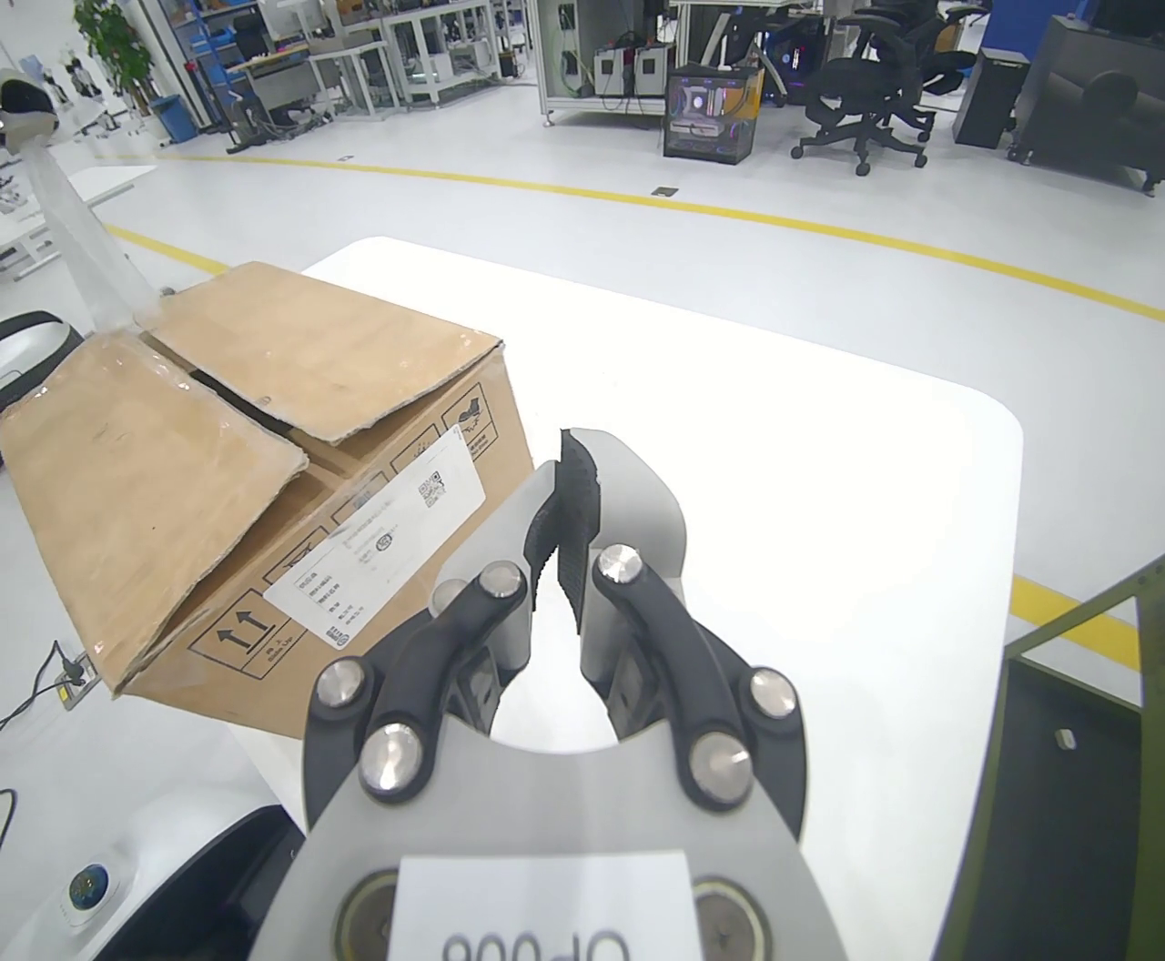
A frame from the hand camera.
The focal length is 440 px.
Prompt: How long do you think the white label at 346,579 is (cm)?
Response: ~12.7 cm

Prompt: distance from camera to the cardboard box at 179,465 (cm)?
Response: ~21.4 cm

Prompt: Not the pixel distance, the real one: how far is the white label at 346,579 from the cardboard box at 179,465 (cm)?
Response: ~10.0 cm

